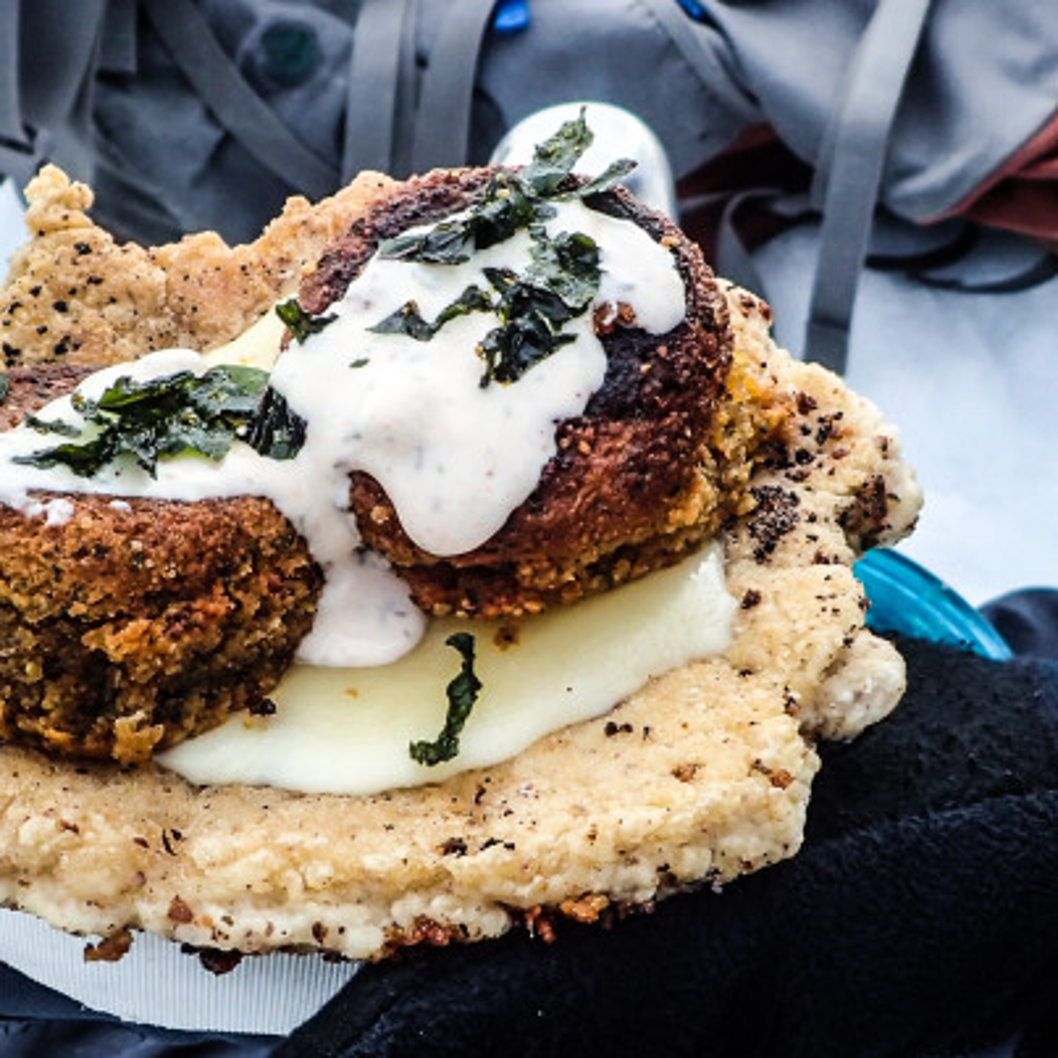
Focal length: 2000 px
- distance from camera to the flatbread: 29.5 cm
- the melted cheese slice end-to-end length: 9.2 cm
- the black glove @ column 857, row 933 depth (from camera): 32.3 cm
- Euclidean distance the sandwich held in hand @ column 337, row 571 to the flatbread @ column 332, row 849: 4.8 cm
